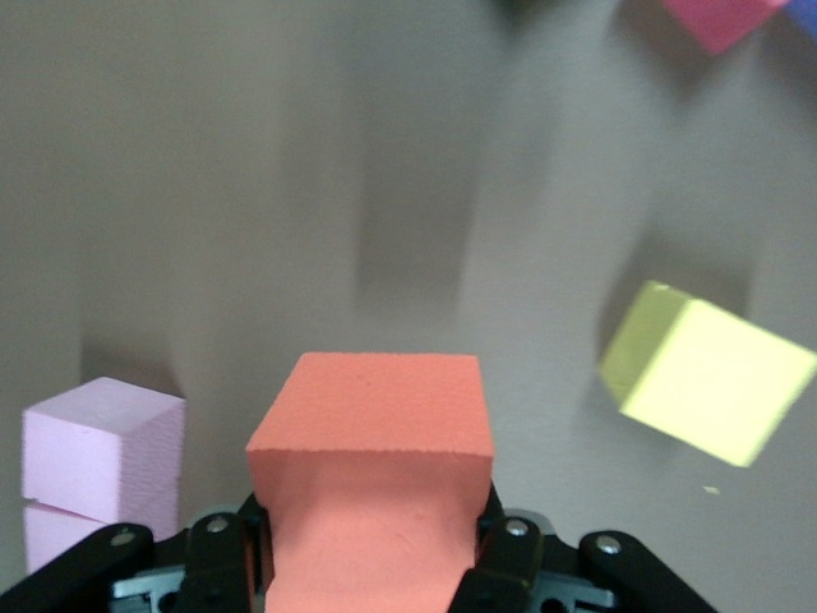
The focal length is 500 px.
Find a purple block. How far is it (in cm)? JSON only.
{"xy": [104, 441], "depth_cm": 28.0}
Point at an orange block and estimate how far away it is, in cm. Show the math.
Pixel: (370, 452)
Edge pixels: (254, 483), (489, 483)
Span in pixels = 489 - 254 = 235 px
True span ≈ 5.7 cm
Distance = focal length * true span / span in pixels = 500 * 5.7 / 235 = 12.1 cm
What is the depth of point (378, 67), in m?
0.272
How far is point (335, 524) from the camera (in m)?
0.120
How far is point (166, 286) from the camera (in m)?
0.318
